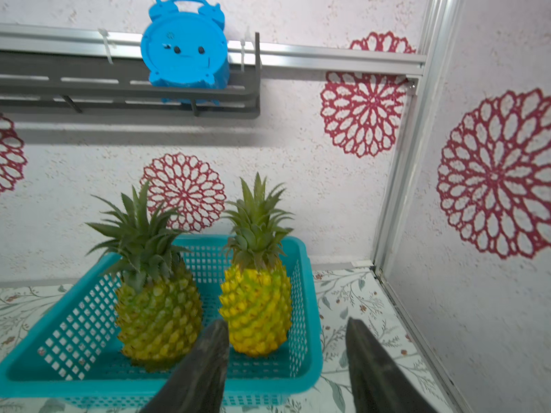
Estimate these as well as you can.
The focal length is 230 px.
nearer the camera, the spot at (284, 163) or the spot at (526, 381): The spot at (526, 381)
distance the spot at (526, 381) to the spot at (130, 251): 0.502 meters
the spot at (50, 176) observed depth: 0.465 meters
